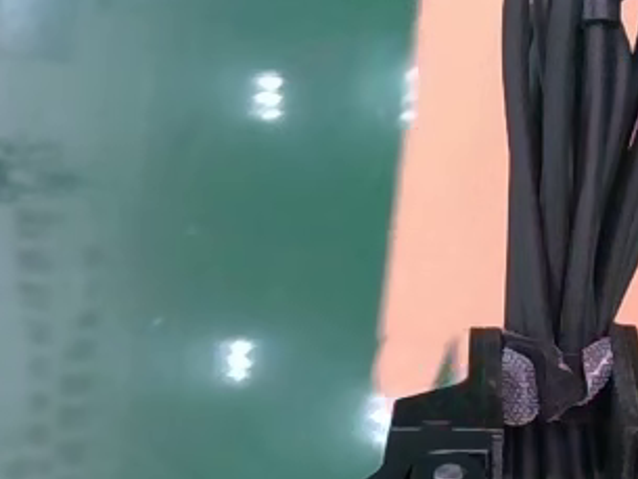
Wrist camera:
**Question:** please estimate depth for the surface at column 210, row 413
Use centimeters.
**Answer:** Looks like 68.0 cm.

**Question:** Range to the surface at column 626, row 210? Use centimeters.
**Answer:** Looks like 14.4 cm.

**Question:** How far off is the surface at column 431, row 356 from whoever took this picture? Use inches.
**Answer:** 18.2 in, roughly.

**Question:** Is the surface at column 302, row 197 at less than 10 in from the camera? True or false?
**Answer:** false

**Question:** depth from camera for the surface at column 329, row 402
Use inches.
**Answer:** Around 21.8 in.

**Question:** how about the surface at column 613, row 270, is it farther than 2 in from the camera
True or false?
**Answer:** true

